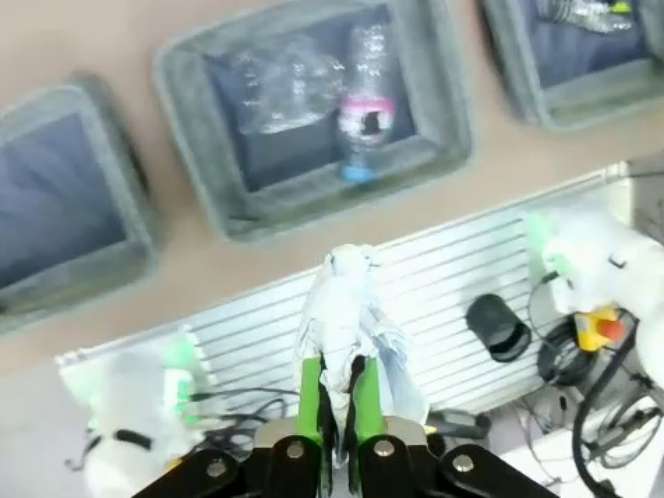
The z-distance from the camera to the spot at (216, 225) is 49.2 cm.
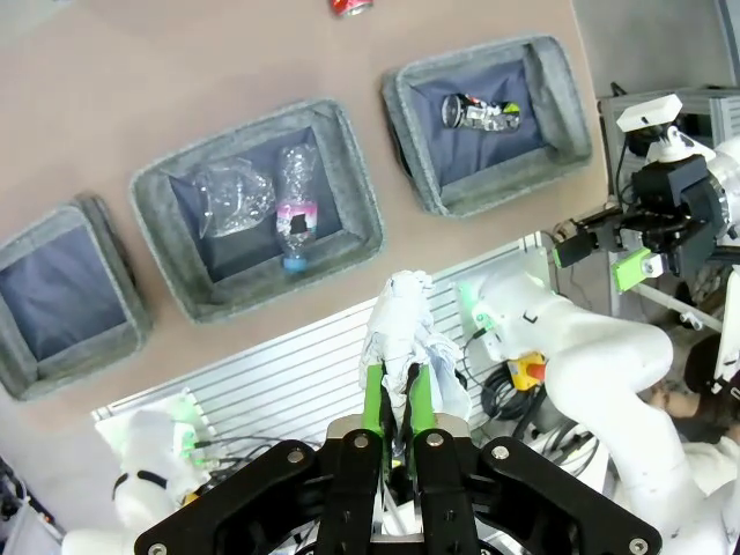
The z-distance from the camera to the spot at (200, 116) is 50.1 cm.
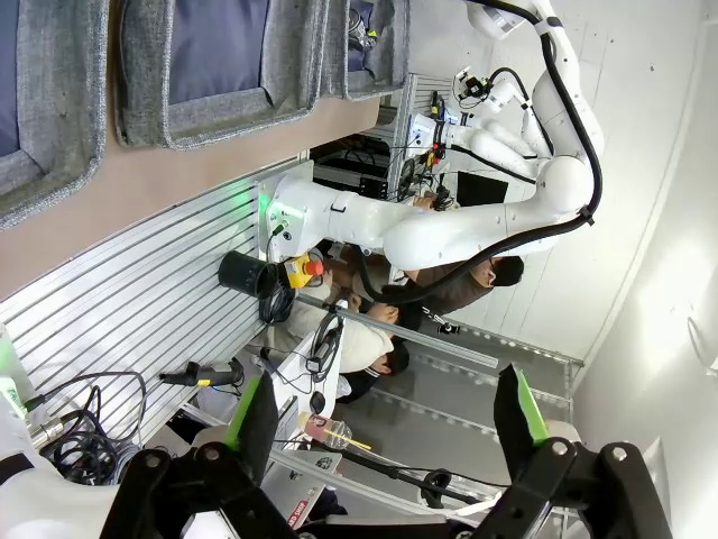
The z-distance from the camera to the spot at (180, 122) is 40.2 cm.
